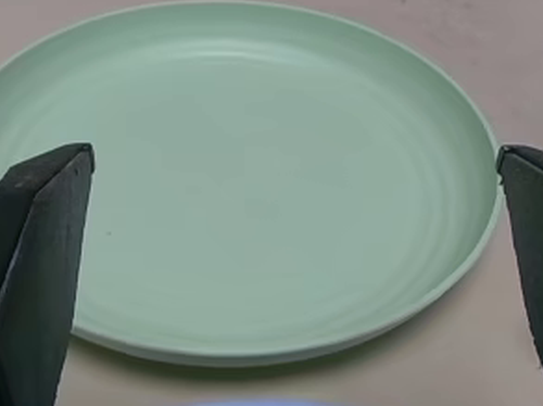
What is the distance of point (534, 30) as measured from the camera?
0.371 m

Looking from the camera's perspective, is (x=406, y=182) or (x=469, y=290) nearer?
(x=469, y=290)

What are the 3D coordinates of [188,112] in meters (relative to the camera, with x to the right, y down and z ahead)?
(-0.034, -0.038, 0.294)

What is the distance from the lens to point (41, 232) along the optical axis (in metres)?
0.098

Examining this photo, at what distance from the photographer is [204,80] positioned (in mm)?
309

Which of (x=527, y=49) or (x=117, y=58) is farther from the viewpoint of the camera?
(x=527, y=49)

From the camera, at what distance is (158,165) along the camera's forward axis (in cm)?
26.9

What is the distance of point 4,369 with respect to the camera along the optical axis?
8.1cm

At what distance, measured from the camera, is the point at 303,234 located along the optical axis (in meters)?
0.246

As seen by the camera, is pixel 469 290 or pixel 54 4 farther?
pixel 54 4

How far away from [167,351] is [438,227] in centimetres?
10.2

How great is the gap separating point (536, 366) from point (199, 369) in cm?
9.7

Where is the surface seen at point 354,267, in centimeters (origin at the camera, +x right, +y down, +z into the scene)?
(2.6, 2.0, 23.4)

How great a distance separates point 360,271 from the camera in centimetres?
23.2

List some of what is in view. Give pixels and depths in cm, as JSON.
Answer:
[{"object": "green plate", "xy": [215, 171], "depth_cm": 26.9}]

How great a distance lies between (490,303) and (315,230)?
5.9cm

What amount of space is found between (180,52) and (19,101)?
2.99 inches

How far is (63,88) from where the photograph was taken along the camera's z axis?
0.963ft
